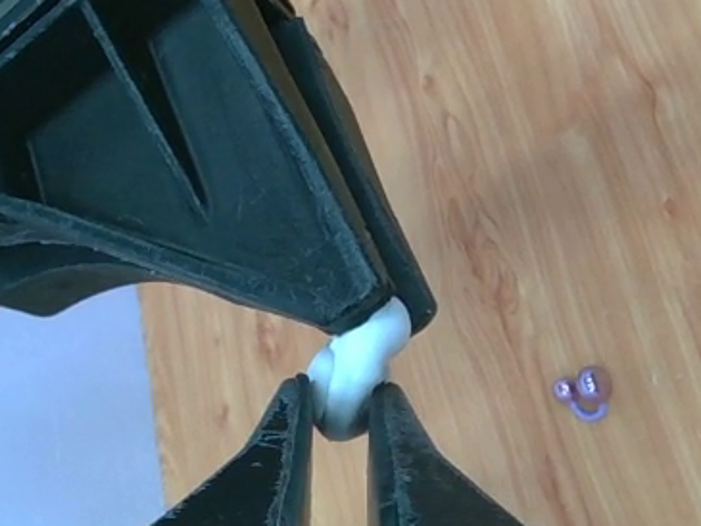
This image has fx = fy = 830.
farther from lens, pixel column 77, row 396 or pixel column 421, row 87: pixel column 77, row 396
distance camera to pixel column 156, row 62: 16.2 cm
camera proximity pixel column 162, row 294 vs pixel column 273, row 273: pixel column 273, row 273
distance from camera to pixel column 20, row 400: 60.2 cm
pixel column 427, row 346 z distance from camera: 48.9 cm
